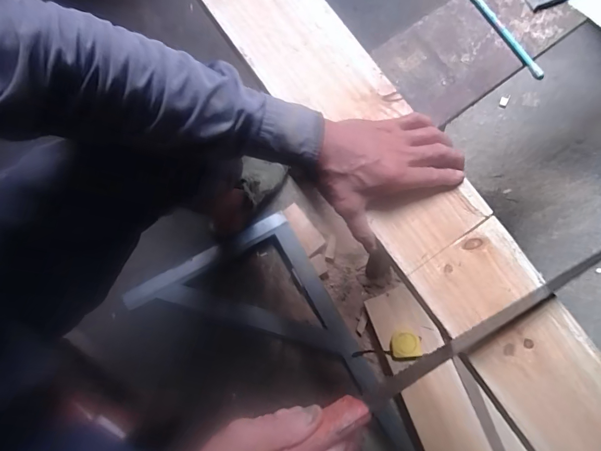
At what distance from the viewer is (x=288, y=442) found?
0.31 m

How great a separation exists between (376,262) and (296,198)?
0.785 ft

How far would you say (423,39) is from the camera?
0.51 m

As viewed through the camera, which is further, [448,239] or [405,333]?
[405,333]

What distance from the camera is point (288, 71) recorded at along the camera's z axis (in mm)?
460

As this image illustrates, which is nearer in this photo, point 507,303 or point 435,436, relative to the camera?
point 507,303

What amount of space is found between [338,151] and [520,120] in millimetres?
840

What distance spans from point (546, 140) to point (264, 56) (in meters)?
0.86

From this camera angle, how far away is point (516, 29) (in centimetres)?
52.3

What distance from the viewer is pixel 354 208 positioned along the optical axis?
414mm

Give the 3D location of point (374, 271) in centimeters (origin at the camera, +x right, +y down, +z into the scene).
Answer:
(17.0, 10.5, 89.8)

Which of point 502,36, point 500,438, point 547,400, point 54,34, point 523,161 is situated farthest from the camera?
point 523,161

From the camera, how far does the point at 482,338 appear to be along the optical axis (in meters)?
0.41

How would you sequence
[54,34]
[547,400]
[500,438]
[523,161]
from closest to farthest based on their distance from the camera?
[54,34] < [547,400] < [500,438] < [523,161]

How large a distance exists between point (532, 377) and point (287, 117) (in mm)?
364

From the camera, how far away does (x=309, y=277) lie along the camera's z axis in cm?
87.9

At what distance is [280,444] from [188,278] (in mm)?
608

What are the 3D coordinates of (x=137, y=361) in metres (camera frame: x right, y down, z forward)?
(-0.319, 0.266, 0.767)

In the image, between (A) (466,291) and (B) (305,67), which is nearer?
(A) (466,291)

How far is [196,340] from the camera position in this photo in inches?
33.49

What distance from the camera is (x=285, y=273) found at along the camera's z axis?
88.8 centimetres

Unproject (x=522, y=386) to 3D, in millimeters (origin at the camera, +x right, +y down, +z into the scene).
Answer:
(226, 164, 401)

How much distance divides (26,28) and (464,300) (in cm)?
44.8
